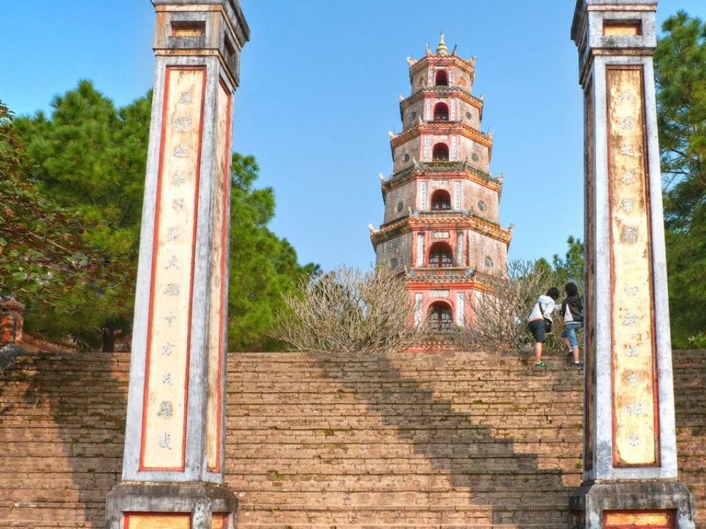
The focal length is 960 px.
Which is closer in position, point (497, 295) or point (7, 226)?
point (7, 226)

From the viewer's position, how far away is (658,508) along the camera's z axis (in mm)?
5959

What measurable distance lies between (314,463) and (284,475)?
339mm

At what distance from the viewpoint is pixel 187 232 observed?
6.71 m

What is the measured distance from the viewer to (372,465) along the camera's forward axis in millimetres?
8441

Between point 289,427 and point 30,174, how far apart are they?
6950 millimetres

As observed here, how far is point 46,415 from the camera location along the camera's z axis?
391 inches

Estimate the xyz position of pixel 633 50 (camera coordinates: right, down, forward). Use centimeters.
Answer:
(200, -153, 676)

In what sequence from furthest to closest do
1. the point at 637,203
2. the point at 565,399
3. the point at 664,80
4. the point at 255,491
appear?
1. the point at 664,80
2. the point at 565,399
3. the point at 255,491
4. the point at 637,203

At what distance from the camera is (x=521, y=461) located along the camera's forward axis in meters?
8.33

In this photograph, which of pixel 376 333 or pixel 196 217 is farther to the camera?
pixel 376 333

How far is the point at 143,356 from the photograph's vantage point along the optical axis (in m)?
6.53

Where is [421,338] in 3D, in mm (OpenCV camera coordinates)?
(1571, 1677, 21866)

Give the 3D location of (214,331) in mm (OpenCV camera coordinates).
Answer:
(-958, 464, 6801)

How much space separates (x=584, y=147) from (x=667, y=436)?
2188 mm

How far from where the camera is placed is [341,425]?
369 inches

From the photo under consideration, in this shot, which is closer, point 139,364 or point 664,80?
point 139,364

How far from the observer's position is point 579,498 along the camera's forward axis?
623 centimetres

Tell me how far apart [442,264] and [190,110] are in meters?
19.8

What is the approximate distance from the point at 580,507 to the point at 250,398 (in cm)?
481

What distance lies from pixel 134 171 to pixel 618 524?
10.3 m

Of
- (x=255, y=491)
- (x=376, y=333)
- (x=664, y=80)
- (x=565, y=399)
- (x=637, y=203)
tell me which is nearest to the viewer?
(x=637, y=203)

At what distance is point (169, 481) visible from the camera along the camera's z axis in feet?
20.8
